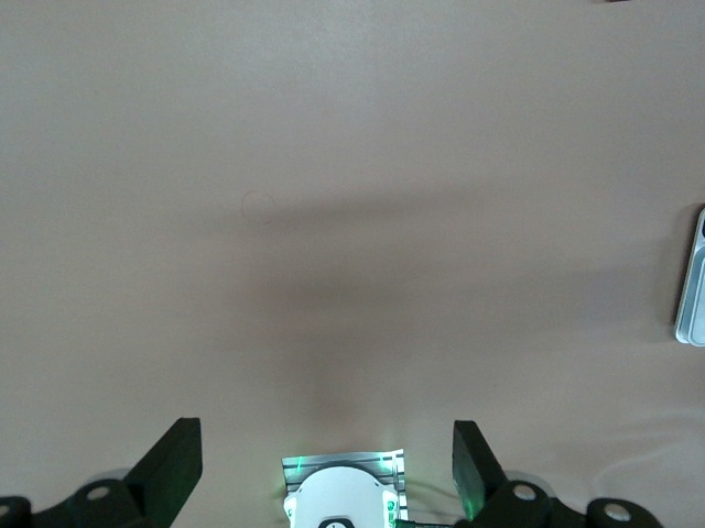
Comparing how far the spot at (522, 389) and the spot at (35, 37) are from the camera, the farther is the spot at (522, 389).
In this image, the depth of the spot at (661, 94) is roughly 49.4 cm.
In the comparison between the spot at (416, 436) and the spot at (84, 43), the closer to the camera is the spot at (84, 43).
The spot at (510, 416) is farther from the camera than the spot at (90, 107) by 17.9 cm.
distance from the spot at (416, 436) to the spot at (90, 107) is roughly 63.1 cm
